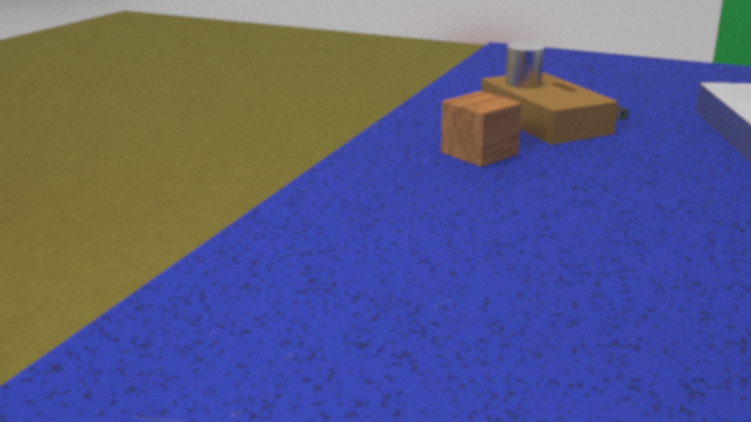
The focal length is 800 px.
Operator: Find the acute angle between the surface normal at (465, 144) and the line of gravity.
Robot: 90°
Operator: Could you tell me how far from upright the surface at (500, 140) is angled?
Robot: 0°
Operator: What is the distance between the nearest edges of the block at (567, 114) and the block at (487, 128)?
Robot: 3.6cm
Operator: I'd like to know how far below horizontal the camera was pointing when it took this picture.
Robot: 24°
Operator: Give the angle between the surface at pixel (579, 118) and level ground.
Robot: 90°
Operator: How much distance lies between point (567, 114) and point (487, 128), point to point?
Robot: 8.5cm
